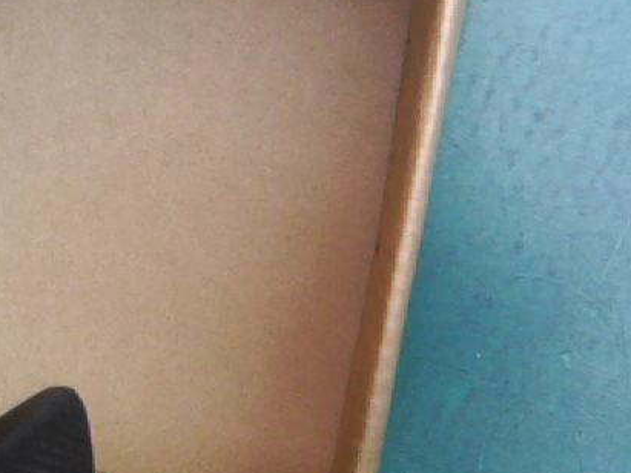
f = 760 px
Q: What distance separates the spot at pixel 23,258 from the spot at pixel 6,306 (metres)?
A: Looks like 0.016 metres.
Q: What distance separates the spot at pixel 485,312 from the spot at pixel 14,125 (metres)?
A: Looks like 0.162 metres.
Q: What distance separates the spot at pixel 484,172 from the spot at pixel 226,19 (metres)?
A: Looks like 0.094 metres.
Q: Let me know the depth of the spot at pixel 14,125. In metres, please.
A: That's 0.251 metres.
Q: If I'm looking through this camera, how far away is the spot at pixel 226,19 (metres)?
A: I'd say 0.240 metres.
